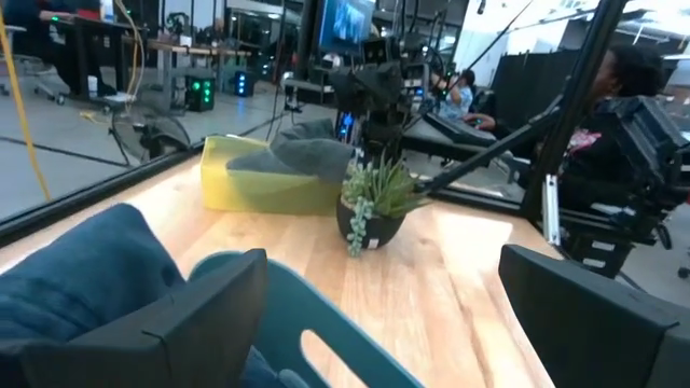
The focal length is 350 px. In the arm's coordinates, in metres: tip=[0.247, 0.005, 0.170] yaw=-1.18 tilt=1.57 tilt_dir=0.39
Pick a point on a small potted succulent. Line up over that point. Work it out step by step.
Small potted succulent: at (380, 198)
Going straight down, the gripper lands: below the image
Error right in the image ~ 0.051 m
Error up in the image ~ 0.335 m
Image right, in the arm's axes = (cos(yaw), sin(yaw)) = (cos(-1.18), sin(-1.18)) = (0.381, -0.925)
Image up, in the arm's axes = (-sin(yaw), cos(yaw)) = (0.925, 0.381)
Move = error right * image right + error up * image up = 0.051 * (0.381, -0.925) + 0.335 * (0.925, 0.381) = (0.329, 0.080) m
New position = tip + move = (0.247, 0.005) + (0.329, 0.080) = (0.576, 0.085) m
Distance to move = sqrt(0.329**2 + 0.080**2) = 0.339 m
Already lined up (within 0.02 m)? 0.339 >= 0.02, so no
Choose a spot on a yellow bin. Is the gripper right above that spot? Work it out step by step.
Yellow bin: at (250, 192)
Going straight down, the gripper lands: below the image
Error right in the image ~ -0.129 m
Error up in the image ~ 0.394 m
Image right, in the arm's axes = (cos(yaw), sin(yaw)) = (cos(-1.18), sin(-1.18)) = (0.381, -0.925)
Image up, in the arm's axes = (-sin(yaw), cos(yaw)) = (0.925, 0.381)
Move = error right * image right + error up * image up = -0.129 * (0.381, -0.925) + 0.394 * (0.925, 0.381) = (0.315, 0.269) m
New position = tip + move = (0.247, 0.005) + (0.315, 0.269) = (0.562, 0.274) m
Distance to move = sqrt(0.315**2 + 0.269**2) = 0.414 m
Lined up (within 0.02 m)? 0.414 >= 0.02, so no
